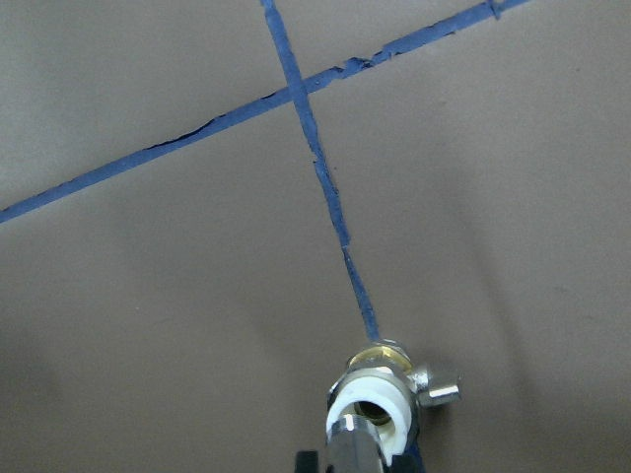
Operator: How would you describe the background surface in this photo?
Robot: A plain, flat greyish surface
Operator: Estimate the distance between the camera and the spot at (347, 451). No need to be exact. Answer in a sentence.
Robot: The distance between the lens and the spot at (347, 451) is 15 centimeters.
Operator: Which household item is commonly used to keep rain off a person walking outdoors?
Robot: An umbrella
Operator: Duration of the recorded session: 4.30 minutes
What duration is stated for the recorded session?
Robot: 4.30 minutes
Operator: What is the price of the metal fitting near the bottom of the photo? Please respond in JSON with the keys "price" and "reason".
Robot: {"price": null, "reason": "The price cannot be determined from the photo."}
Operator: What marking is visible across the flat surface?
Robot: Crossing blue lines
Operator: I need to know which of the spot at pixel (237, 213) and the spot at pixel (490, 380) is farther from the camera. Answer in a sentence.
Robot: Ranking the spot at pixel (237, 213) and the spot at pixel (490, 380) by depth, the farther comes out as the spot at pixel (237, 213).
